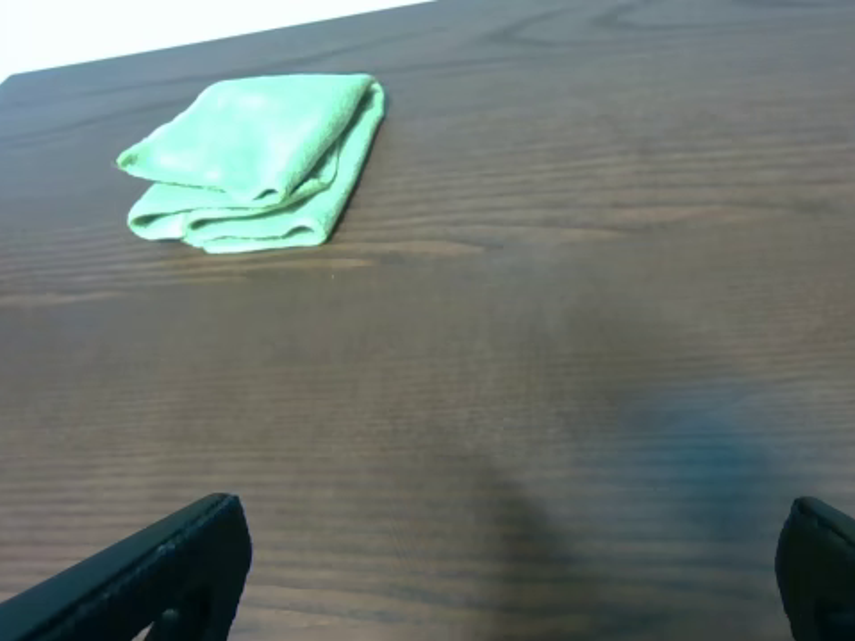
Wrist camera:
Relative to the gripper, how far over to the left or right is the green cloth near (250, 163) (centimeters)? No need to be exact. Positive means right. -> -16
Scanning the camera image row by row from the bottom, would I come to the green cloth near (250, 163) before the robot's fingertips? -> no
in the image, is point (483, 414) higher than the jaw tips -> yes
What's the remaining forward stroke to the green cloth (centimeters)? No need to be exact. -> 29
